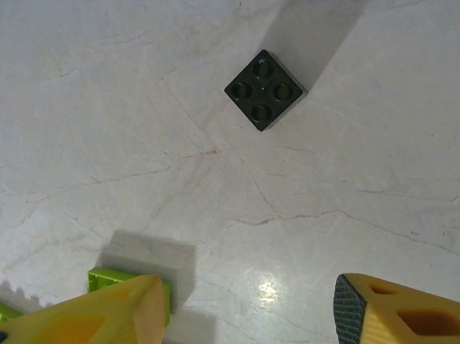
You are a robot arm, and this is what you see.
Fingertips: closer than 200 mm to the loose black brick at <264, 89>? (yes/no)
Yes
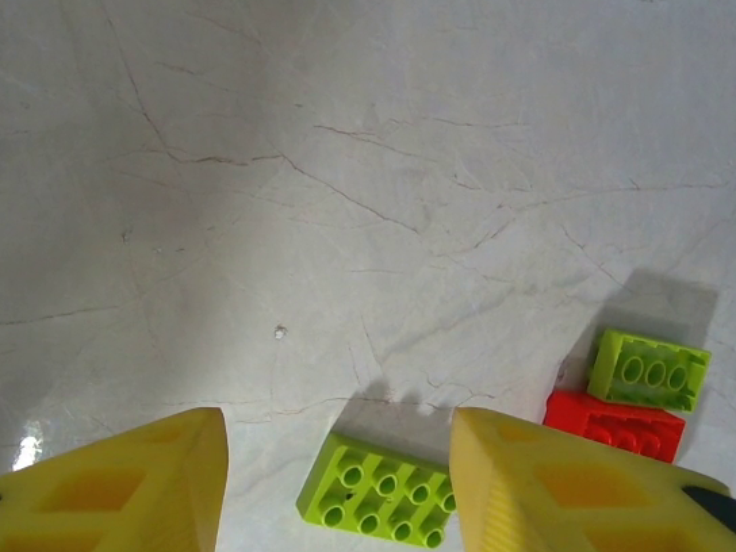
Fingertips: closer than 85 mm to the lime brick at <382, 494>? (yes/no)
No
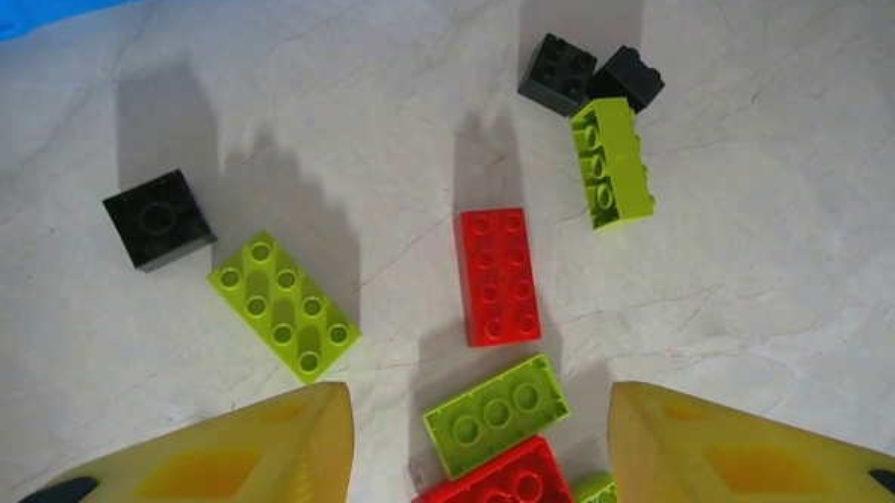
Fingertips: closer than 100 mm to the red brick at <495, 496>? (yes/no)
No
